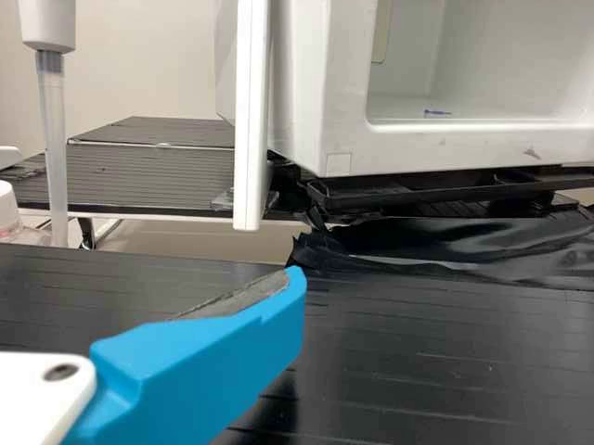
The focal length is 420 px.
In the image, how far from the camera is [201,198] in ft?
1.25

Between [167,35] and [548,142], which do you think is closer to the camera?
[548,142]

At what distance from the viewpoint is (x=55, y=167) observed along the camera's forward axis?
0.31m

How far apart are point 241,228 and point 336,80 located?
11.9 centimetres

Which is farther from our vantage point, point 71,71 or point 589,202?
point 71,71

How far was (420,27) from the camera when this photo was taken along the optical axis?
55.9 centimetres

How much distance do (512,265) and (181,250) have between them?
10.53 inches

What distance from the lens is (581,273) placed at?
0.32 m

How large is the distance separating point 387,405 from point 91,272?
184mm

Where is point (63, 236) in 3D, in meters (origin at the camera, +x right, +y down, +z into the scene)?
(-0.176, 0.011, 0.318)

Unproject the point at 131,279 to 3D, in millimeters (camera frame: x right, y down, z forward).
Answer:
(-96, 34, 244)

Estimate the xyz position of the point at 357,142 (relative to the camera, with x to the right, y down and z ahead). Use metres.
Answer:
(0.042, -0.054, 0.285)

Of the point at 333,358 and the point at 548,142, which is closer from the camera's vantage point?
the point at 333,358

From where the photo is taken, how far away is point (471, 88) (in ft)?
1.74

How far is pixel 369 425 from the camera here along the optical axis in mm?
158

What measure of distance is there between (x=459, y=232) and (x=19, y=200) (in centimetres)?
37.5

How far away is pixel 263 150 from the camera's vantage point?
0.30m

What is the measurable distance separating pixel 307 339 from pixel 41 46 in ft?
0.85

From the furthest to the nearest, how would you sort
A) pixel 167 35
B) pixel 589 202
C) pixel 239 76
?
pixel 167 35 → pixel 589 202 → pixel 239 76

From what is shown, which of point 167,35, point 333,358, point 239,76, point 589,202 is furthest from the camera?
point 167,35

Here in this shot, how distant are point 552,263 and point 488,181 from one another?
0.09 meters

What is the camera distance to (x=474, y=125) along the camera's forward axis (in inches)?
12.84

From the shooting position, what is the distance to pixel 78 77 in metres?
1.03
